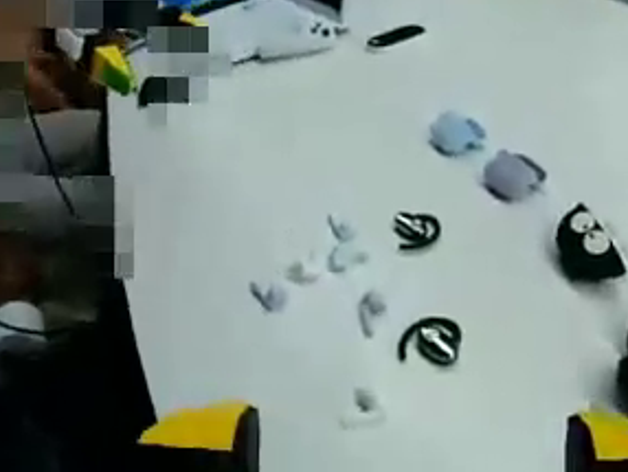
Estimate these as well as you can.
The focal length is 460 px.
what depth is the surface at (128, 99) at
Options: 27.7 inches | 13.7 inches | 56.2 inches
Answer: 27.7 inches
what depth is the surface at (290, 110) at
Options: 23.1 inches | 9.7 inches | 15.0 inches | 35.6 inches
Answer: 23.1 inches
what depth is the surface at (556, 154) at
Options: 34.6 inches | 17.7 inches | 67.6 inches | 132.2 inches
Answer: 17.7 inches
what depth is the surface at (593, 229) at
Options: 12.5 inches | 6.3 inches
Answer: 12.5 inches
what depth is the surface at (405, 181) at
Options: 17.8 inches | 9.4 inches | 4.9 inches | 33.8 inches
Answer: 17.8 inches
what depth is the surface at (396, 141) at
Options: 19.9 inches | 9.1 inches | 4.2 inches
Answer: 19.9 inches
